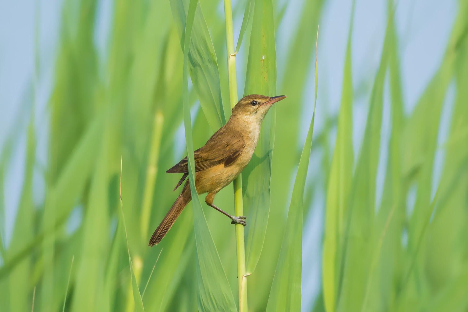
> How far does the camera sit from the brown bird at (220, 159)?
roughly 47.9 cm
